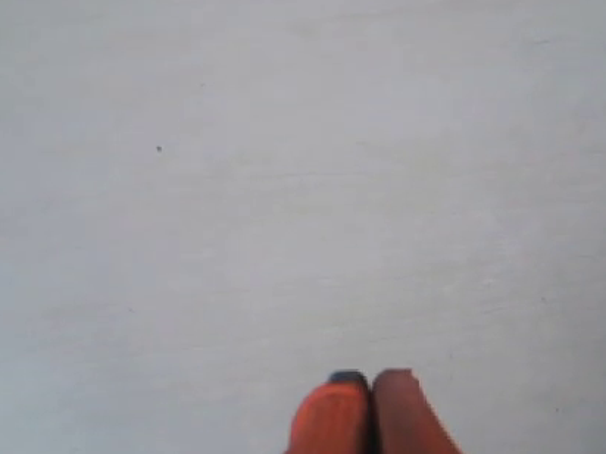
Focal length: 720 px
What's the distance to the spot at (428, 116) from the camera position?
~0.313 m

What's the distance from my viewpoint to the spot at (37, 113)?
~0.305 m

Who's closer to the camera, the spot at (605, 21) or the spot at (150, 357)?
the spot at (150, 357)

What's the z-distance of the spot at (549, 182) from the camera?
~0.308 m

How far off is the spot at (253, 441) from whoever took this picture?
~0.276 m

